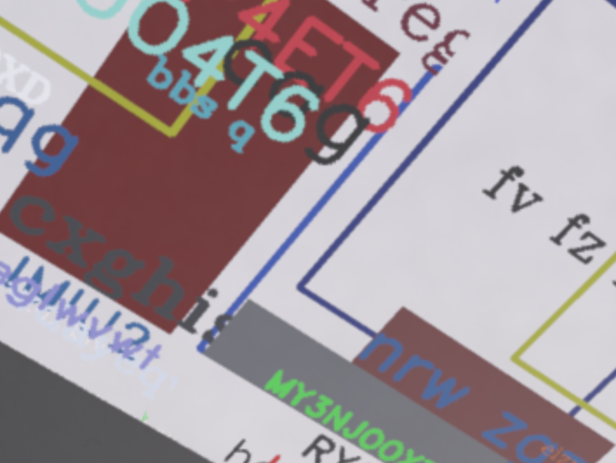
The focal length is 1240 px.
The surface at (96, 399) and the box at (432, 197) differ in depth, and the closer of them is the box at (432, 197).
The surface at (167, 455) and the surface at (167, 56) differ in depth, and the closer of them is the surface at (167, 56).
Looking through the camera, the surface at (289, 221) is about 229 millimeters away.
